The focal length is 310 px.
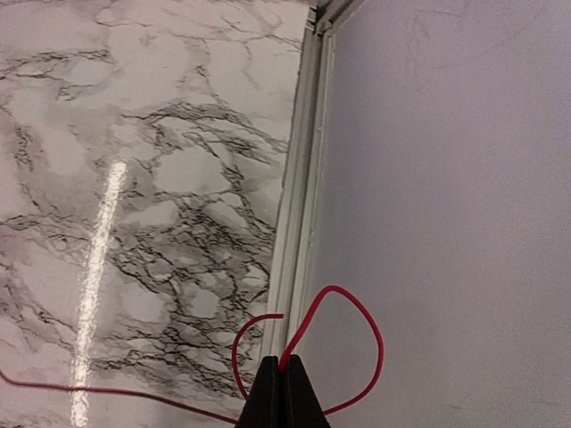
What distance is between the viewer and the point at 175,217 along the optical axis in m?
0.214

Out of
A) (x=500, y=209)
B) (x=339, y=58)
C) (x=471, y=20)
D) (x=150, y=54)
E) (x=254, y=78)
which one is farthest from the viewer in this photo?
(x=339, y=58)

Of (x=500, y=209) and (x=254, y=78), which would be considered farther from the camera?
(x=254, y=78)

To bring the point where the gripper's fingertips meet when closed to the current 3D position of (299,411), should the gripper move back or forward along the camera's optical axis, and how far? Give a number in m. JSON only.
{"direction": "back", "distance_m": 0.032}

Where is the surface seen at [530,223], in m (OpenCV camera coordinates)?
(0.123, 0.006, 0.115)

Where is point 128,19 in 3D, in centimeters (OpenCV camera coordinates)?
(-13.8, -17.8, 22.3)

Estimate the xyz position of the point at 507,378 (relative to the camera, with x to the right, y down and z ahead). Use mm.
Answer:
(110, 80, 104)

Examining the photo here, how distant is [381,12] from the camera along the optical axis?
269 millimetres

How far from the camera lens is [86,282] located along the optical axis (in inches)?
7.06

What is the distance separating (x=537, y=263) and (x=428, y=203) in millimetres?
84

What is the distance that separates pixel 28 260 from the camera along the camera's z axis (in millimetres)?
163

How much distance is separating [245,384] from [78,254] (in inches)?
6.15

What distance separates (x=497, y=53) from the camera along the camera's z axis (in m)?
0.141

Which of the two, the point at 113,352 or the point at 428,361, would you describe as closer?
the point at 428,361

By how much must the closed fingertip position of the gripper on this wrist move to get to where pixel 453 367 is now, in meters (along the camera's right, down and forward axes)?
(0.095, 0.033, 0.041)

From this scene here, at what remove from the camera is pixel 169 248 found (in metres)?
0.209

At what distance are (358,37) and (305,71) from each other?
7.9 cm

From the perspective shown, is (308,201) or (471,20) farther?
(308,201)

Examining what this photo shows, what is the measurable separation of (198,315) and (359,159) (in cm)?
18.5

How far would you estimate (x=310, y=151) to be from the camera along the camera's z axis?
0.949 feet

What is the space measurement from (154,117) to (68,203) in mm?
94

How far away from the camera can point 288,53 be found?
0.946 feet

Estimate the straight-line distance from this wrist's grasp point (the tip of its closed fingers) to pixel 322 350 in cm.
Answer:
16.6

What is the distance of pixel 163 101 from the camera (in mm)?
226

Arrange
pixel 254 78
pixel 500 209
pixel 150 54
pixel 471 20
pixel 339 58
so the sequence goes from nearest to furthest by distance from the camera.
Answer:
pixel 500 209 < pixel 471 20 < pixel 150 54 < pixel 254 78 < pixel 339 58

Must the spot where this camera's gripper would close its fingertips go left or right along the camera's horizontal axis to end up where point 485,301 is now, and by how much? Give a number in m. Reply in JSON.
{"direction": "right", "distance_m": 0.106}
